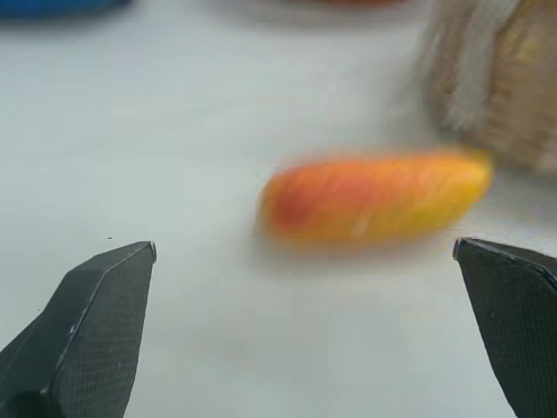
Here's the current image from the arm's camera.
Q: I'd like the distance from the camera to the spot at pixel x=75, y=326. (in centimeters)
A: 6.2 cm
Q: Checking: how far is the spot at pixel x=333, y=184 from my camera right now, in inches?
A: 8.0 in
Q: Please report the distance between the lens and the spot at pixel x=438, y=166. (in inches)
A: 8.1 in
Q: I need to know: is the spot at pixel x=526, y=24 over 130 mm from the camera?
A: yes
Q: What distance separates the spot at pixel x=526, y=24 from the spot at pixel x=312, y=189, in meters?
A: 0.144 m
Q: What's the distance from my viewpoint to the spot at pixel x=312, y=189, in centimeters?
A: 20.5 cm
